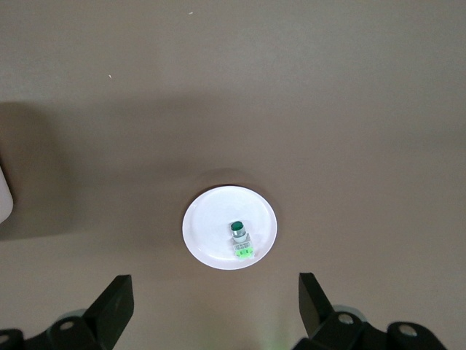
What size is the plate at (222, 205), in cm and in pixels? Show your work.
True span ≈ 18.6 cm
Opposite edges: (182, 227), (277, 227)
Apparent span = 277 - 182 = 95 px
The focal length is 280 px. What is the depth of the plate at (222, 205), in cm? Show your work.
Distance from the camera = focal length * true span / apparent span = 280 * 18.6 / 95 = 54.8 cm
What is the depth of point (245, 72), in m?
0.476
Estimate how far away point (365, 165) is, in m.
0.538
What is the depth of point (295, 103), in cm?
49.5
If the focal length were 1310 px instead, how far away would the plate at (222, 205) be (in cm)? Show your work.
Distance from the camera = focal length * true span / apparent span = 1310 * 18.6 / 95 = 256.5 cm
